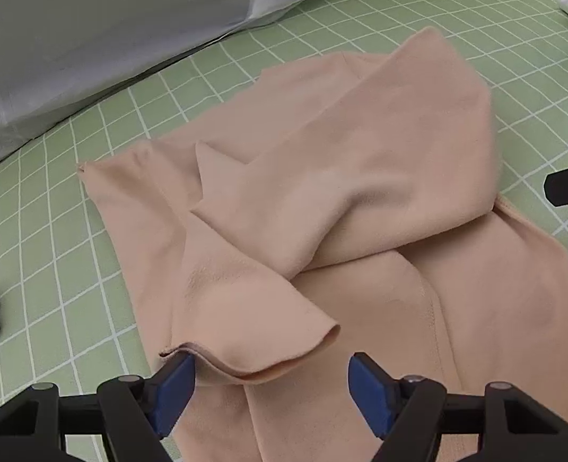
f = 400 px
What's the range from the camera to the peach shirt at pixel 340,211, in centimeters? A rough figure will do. 21 centimeters.
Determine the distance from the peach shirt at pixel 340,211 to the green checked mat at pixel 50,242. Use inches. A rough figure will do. 10 inches.
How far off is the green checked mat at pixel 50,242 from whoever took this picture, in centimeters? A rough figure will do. 30 centimeters.
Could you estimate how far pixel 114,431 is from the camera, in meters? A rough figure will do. 0.07 meters.
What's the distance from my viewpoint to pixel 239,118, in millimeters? 334 millimeters.
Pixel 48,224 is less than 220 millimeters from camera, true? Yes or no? No.
